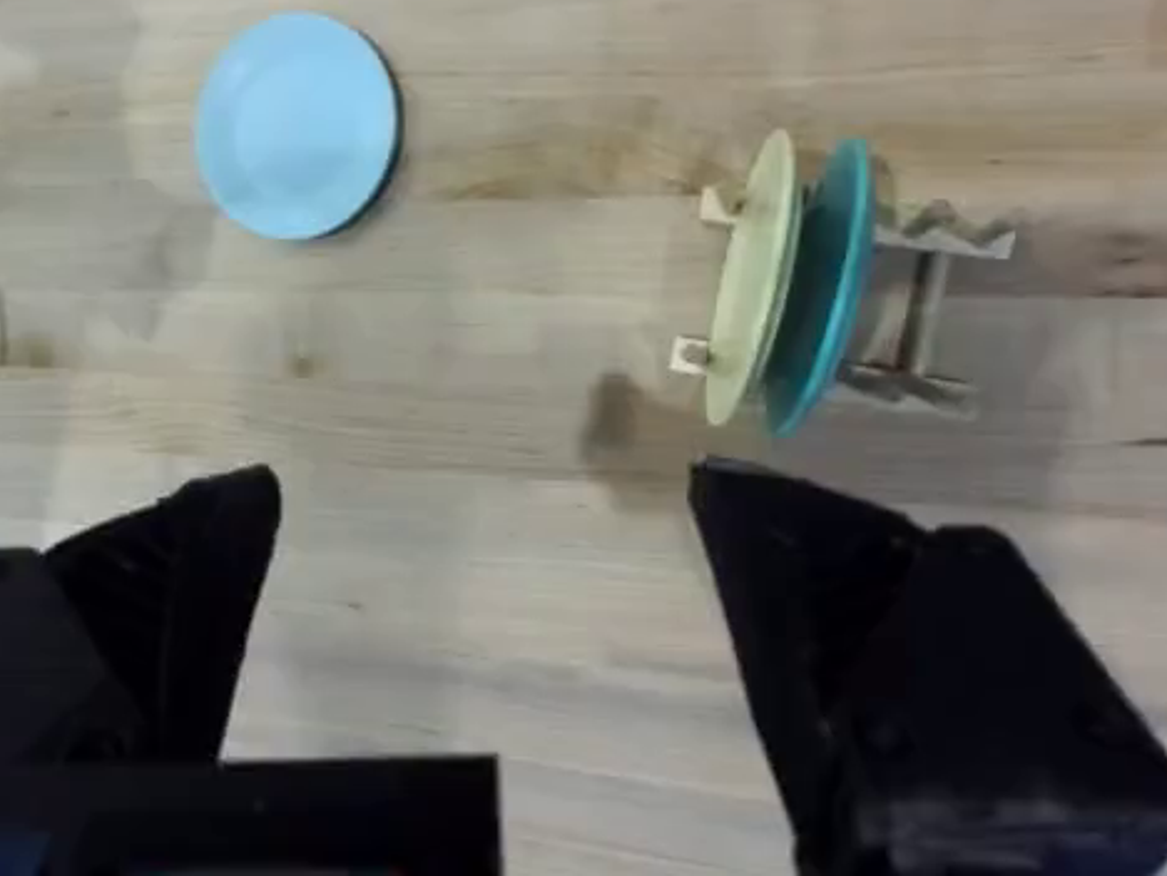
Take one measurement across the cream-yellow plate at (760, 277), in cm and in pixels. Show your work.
Physical size ~ 10.4 cm
Opposite edges: (716, 423), (791, 139)
Size in the image = sqrt((791 - 716)**2 + (423 - 139)**2) = 294 px
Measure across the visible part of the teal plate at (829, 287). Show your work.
Physical size ~ 9.9 cm
Opposite edges: (792, 428), (863, 143)
Size in the image = sqrt((863 - 792)**2 + (428 - 143)**2) = 294 px
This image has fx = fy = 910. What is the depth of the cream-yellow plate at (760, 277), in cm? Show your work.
Depth = focal length * physical size / size in the image = 910 * 10.4 / 294 = 32.2 cm
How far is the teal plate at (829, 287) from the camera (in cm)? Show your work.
Depth = focal length * physical size / size in the image = 910 * 9.9 / 294 = 30.6 cm
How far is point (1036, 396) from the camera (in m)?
0.382
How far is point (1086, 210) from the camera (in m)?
0.372
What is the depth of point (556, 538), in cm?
44.8
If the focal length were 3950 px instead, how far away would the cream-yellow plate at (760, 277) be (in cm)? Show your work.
Depth = focal length * physical size / size in the image = 3950 * 10.4 / 294 = 139.7 cm
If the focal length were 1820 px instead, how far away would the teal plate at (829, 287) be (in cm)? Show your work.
Depth = focal length * physical size / size in the image = 1820 * 9.9 / 294 = 61.3 cm
